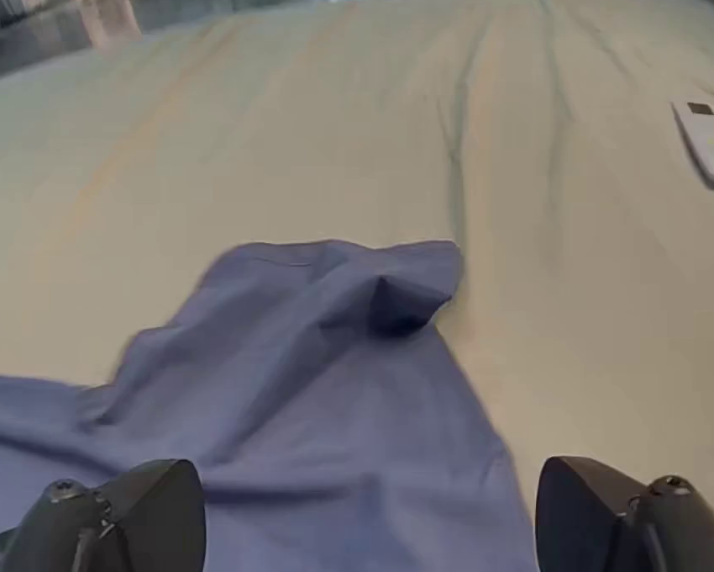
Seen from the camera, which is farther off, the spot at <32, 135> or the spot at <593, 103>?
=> The spot at <32, 135>.
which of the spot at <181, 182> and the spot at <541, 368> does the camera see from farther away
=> The spot at <181, 182>.
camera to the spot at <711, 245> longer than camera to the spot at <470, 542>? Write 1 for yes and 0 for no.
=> 1
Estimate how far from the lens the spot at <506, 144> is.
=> 37.6 cm.
